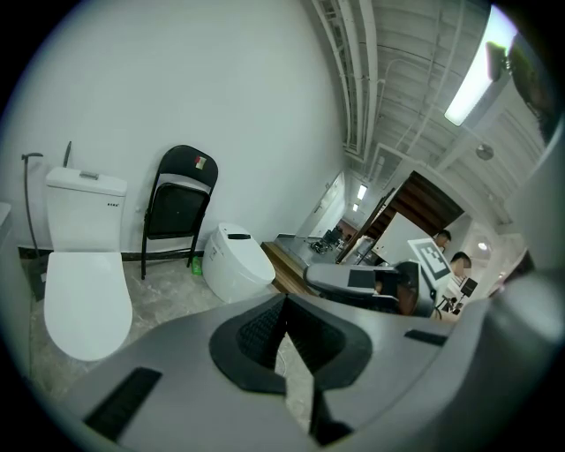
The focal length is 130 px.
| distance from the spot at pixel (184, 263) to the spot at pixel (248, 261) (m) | 0.73 |
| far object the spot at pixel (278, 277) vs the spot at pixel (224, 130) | spot at pixel (278, 277) |
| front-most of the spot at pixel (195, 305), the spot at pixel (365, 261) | spot at pixel (195, 305) |
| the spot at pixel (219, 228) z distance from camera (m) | 1.09 |
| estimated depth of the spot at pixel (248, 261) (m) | 1.03 |
